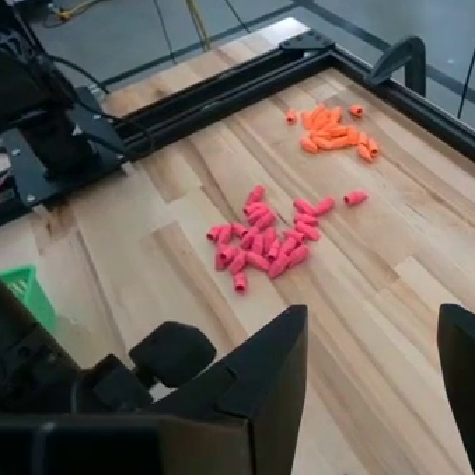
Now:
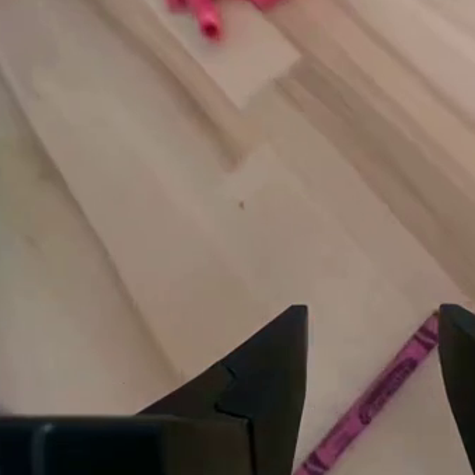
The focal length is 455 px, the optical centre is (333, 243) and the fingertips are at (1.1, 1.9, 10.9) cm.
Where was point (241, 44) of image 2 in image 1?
[256, 298]
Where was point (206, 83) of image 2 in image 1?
[234, 321]
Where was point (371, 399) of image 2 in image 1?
out of view
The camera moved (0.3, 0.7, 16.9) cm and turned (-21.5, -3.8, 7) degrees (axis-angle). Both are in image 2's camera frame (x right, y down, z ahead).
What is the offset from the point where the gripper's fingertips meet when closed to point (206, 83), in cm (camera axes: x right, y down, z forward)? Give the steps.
Match in image 1: (234, 321)
Lens distortion: small
With the camera's turn undone = (234, 321) rotated by (21.5, 3.8, -7) degrees = (265, 158)
Disparity in y = 158 − 83 = 75 px
Pixels from centre = 158 − 243 = -85 px
Depth = (focal length × move down − pixels from centre × move ahead) ÷ disparity = (455 × 0.7 − (-85) × 16.9) ÷ 75 = (318.5 − (-1436.5)) ÷ 75 = 1755 ÷ 75 = 23.4 cm
Right of the camera = (x − centre x) × depth ÷ focal length = (206 − 333) × 23.4 ÷ 455 = -6.5 cm
Down from the camera = (y − centre y) × depth ÷ focal length = (83 − 243) × 23.4 ÷ 455 = -8.2 cm
Offset = (right, down, depth) − fingertips = (-6.5, -8.2, 23.4) − (1.1, 1.9, 10.9) = (-7.6, -10.1, 12.5) cm
Between the fingers? no
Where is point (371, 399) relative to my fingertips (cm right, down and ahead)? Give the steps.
Match in image 1: out of view, so can't triangulate
Estimated depth ≈ 17.0 cm
Right of the camera = (x − centre x) × depth ÷ focal length = (371 − 333) × 17.0 ÷ 455 = 1.4 cm
Down from the camera = (y − centre y) × depth ÷ focal length = (399 − 243) × 17.0 ÷ 455 = 5.8 cm
Offset = (right, down, depth) − fingertips = (1.4, 5.8, 17.0) − (1.1, 1.9, 10.9) = (0.3, 3.9, 6.1) cm
Between the fingers? no
